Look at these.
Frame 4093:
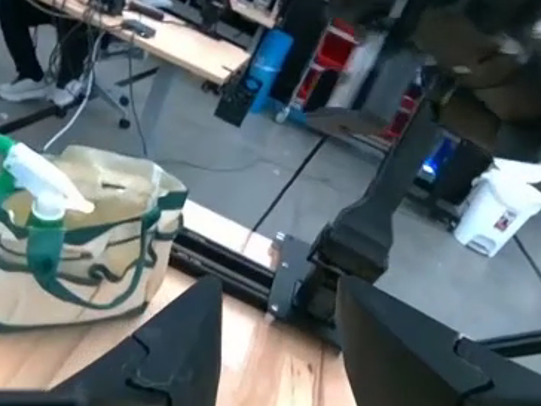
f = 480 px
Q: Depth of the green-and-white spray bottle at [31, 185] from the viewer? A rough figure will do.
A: I'd estimate 16 inches.
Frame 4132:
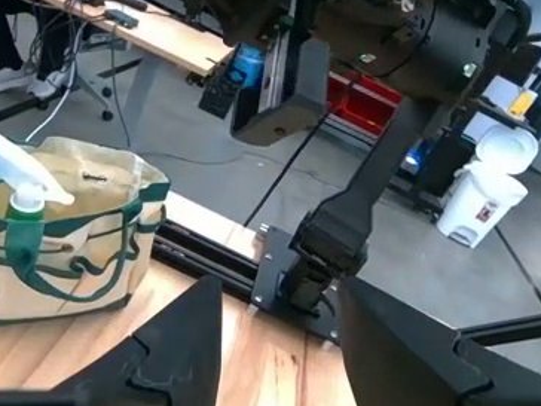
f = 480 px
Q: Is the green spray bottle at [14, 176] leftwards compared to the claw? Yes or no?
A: Yes.
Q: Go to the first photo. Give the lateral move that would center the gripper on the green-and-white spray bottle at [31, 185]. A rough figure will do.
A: Looks like 7 inches to the left.
